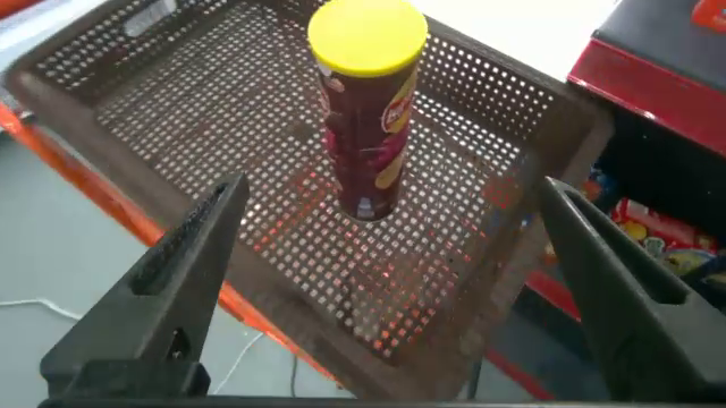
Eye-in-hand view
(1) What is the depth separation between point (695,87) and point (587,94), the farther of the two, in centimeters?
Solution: 5.5
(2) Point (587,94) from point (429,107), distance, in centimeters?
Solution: 16.6
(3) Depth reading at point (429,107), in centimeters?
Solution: 44.5
